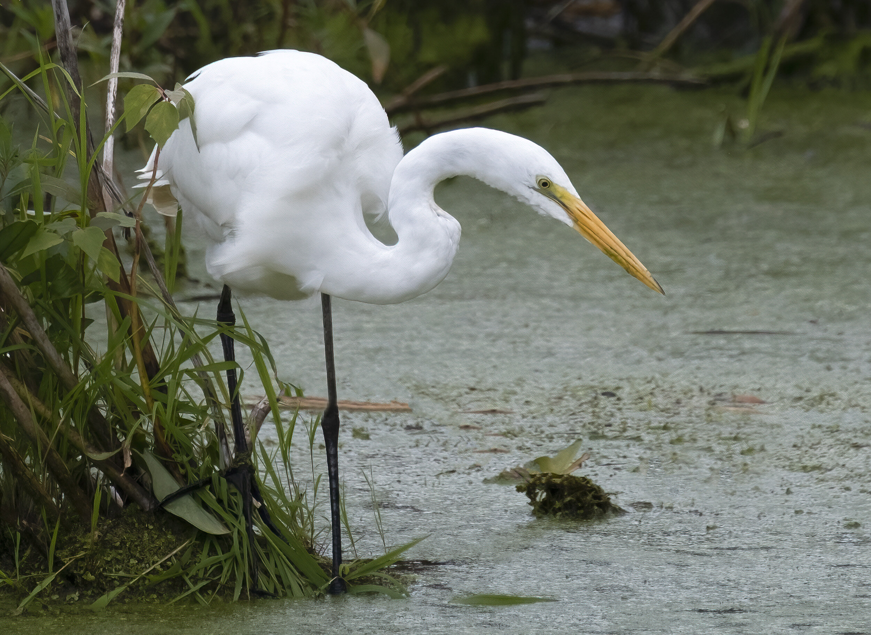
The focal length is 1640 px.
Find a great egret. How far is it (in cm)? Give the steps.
Pixel: (323, 190)
Edge pixels: (153, 155), (658, 286)
Span in pixels = sqrt((658 - 153)**2 + (286 - 155)**2) = 522 px
Physical span ~ 41.2 cm
Distance from the camera = focal length * physical span / span in pixels = 1640 * 41.2 / 522 = 129.4 cm
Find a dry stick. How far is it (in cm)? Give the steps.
Pixel: (537, 84)
Edge pixels: (385, 108), (701, 79)
Span in pixels = sqrt((701 - 385)**2 + (108 - 79)**2) = 317 px
Physical span ~ 47.5 cm
Distance from the camera = focal length * physical span / span in pixels = 1640 * 47.5 / 317 = 245.7 cm
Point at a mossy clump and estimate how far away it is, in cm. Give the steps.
Pixel: (567, 496)
Edge pixels: (517, 487), (623, 510)
Span in pixels = sqrt((623 - 517)**2 + (510 - 487)**2) = 108 px
Physical span ~ 9.3 cm
Distance from the camera = focal length * physical span / span in pixels = 1640 * 9.3 / 108 = 141.2 cm
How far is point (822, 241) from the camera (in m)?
2.077
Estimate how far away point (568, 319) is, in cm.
187.8
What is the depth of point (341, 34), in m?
2.493
